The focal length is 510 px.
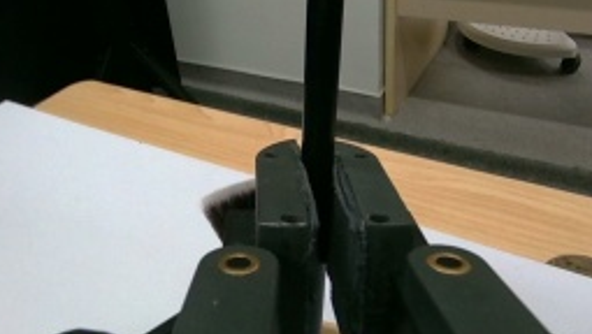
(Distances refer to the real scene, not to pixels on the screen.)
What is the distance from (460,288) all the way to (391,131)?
148.4 centimetres

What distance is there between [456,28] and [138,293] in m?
1.940

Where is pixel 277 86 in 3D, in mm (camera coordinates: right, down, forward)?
(-61, -257, 1615)

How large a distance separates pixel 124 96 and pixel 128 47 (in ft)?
3.114

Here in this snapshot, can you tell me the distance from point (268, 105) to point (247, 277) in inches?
60.25

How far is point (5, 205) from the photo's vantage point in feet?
1.255

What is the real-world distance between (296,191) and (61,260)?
0.294 m

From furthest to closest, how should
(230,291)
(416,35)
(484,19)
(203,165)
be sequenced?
(416,35), (484,19), (203,165), (230,291)

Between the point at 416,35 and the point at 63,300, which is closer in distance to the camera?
the point at 63,300

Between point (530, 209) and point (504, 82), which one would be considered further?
point (504, 82)

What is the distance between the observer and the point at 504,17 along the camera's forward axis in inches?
50.51

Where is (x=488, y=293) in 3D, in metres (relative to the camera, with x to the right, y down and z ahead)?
(0.024, 0.016, 0.065)

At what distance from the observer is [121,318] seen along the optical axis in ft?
0.949

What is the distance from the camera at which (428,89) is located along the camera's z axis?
1.699 meters

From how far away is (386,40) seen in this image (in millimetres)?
1418

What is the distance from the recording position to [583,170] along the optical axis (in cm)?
131.4

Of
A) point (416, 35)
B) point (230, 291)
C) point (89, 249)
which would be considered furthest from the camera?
point (416, 35)

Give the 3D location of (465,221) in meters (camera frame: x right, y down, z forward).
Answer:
(0.117, 0.038, 0.357)

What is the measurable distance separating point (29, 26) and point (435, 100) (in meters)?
1.185

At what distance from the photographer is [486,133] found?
147.3cm

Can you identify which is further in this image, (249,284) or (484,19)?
(484,19)

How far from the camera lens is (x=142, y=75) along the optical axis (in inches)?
59.05

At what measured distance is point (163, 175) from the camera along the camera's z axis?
397mm
